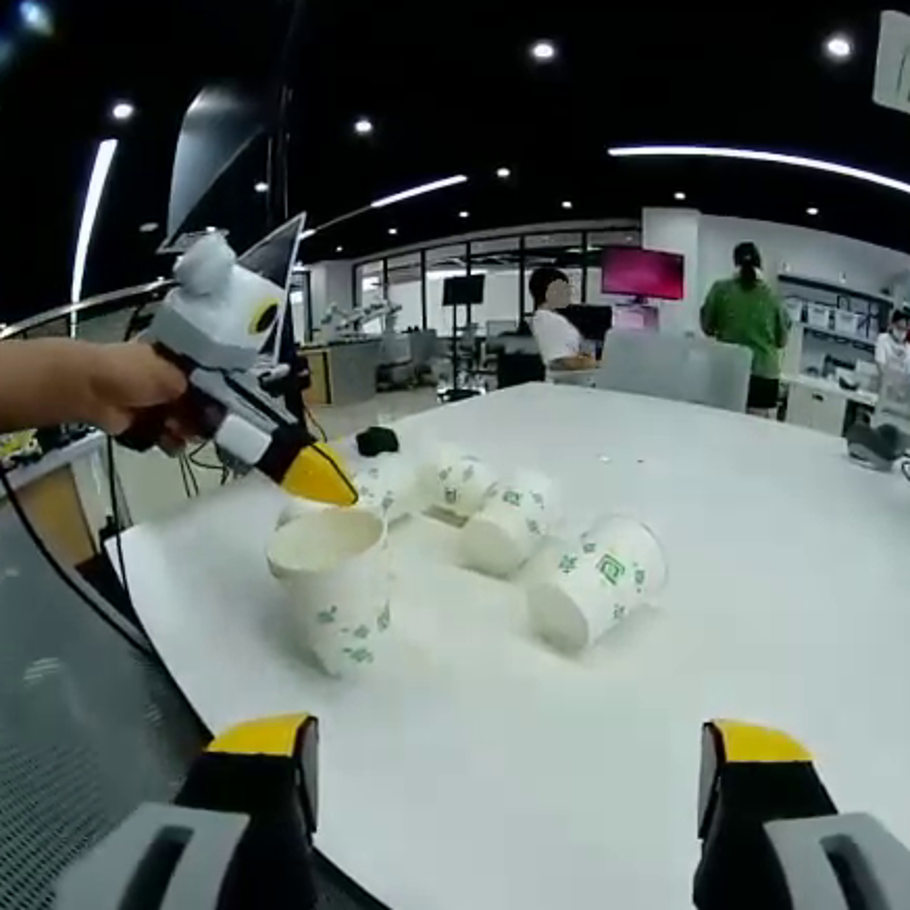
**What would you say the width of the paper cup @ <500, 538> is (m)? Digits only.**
0.053

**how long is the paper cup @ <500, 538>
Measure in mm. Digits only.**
96

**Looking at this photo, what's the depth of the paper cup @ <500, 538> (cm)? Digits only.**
33.7

